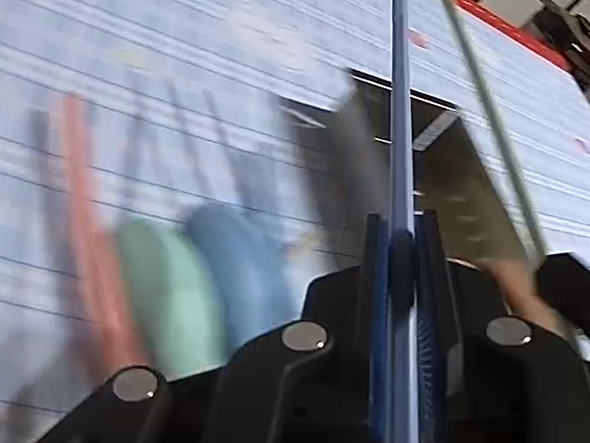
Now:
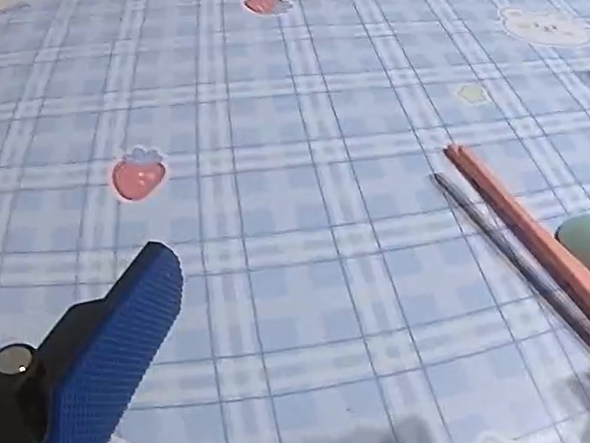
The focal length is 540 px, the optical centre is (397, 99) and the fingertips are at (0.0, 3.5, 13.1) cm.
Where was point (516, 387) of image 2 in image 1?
out of view
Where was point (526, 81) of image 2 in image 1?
[200, 73]
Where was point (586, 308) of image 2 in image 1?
[93, 312]
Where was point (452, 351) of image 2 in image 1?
out of view
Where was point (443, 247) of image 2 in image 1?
[0, 180]
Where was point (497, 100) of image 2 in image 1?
[154, 76]
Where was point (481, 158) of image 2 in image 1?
[89, 117]
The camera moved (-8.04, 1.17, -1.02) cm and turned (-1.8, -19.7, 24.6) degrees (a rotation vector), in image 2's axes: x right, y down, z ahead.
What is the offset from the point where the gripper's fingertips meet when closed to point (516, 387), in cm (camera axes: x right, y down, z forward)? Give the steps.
Match in image 1: out of view, so can't triangulate
Depth by eye ~ 16.0 cm
Right of the camera ~ 4.0 cm
Down from the camera ~ 9.7 cm
Offset = (right, down, depth) - fingertips = (4.0, 9.7, 16.0) - (0.0, 3.5, 13.1) = (4.0, 6.2, 2.9) cm
Would the fingertips close on that exact spot? no
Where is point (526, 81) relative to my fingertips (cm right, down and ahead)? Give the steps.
Match in image 1: (200, 73)
Lens distortion: too large to triangulate
Depth by eye ~ 30.6 cm
Right of the camera ~ 7.5 cm
Down from the camera ~ -1.0 cm
Offset = (right, down, depth) - fingertips = (7.5, -1.0, 30.6) - (0.0, 3.5, 13.1) = (7.5, -4.5, 17.5) cm
Would the fingertips close on that exact spot? no
